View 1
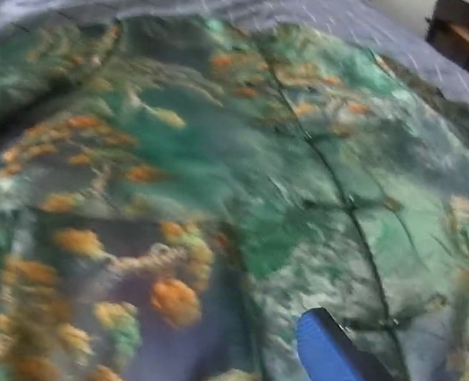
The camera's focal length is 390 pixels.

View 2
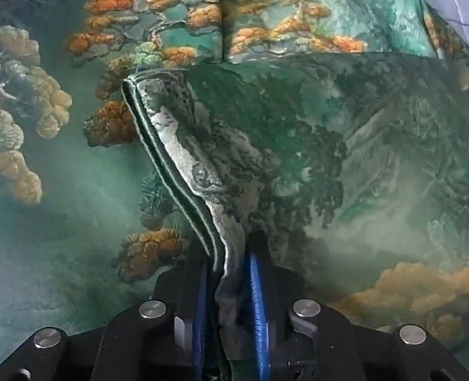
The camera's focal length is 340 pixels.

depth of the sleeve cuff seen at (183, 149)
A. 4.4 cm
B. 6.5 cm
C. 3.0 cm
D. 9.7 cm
D
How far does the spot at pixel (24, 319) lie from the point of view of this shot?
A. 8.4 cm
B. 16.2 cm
A
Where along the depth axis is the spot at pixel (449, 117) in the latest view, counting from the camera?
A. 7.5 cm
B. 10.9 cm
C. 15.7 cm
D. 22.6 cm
C
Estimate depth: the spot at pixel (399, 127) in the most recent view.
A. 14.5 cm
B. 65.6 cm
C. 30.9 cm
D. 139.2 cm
A
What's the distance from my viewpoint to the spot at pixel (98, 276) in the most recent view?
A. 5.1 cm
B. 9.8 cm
B
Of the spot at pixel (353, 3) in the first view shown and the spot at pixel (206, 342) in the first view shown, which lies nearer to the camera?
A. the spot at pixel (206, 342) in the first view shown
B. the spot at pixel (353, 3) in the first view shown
A
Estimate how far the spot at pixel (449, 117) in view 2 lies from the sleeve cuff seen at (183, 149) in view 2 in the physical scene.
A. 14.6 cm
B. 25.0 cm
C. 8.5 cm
A
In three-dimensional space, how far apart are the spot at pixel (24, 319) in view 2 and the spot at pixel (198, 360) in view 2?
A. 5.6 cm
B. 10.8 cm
A
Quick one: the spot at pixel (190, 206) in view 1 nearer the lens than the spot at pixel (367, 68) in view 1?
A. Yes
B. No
A
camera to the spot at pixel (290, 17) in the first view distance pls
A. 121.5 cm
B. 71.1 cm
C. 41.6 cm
B
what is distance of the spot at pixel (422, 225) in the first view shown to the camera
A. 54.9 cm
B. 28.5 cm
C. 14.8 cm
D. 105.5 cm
B
